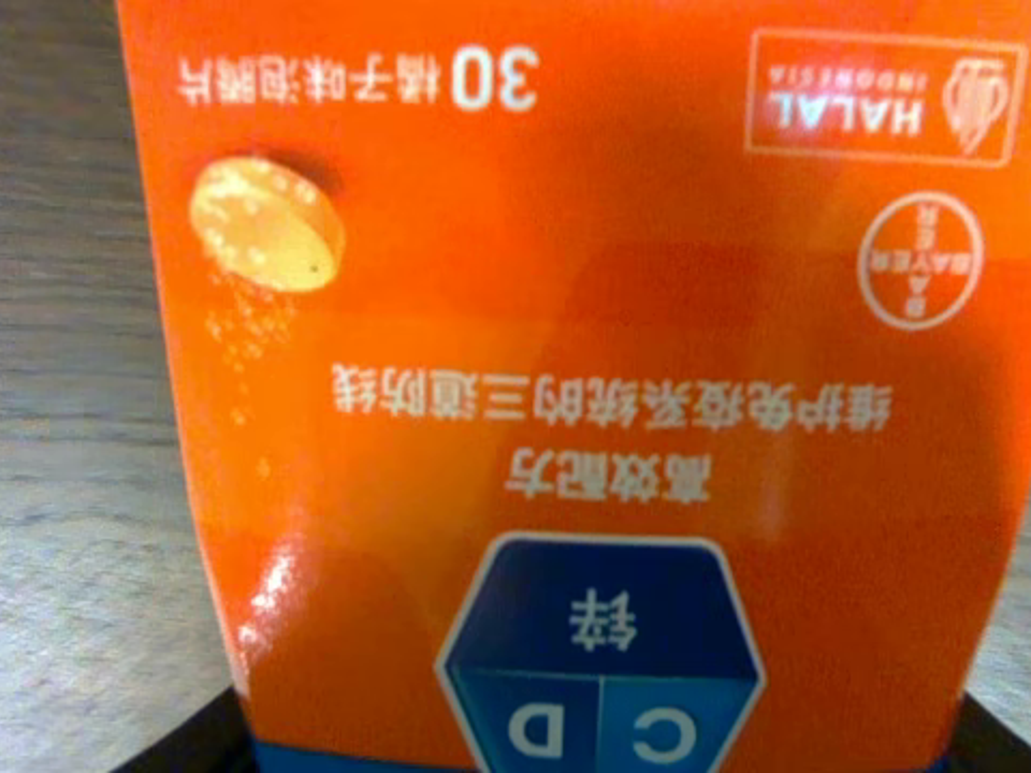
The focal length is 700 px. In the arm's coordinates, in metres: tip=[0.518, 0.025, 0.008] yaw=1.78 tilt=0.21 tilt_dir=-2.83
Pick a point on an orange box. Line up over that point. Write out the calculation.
Orange box: at (619, 265)
Spot straight below the gripper: (560, 584)
Gap right in the picture ~ 0.005 m
Gap up in the picture ~ 0.052 m
Picture right, in the arm's axes = (cos(yaw), sin(yaw)) = (cos(1.78), sin(1.78)) = (-0.208, 0.978)
Picture up, in the arm's axes = (-sin(yaw), cos(yaw)) = (-0.978, -0.208)
Move = gap right * picture right + gap up * picture up = 0.005 * (-0.208, 0.978) + 0.052 * (-0.978, -0.208) = (-0.052, -0.006) m
New position = tip + move = (0.518, 0.025) + (-0.052, -0.006) = (0.466, 0.019) m
Distance to move = sqrt((-0.052)**2 + (-0.006)**2) = 0.052 m
Lined up before the move (within 0.02 m)? 0.052 >= 0.02, so no
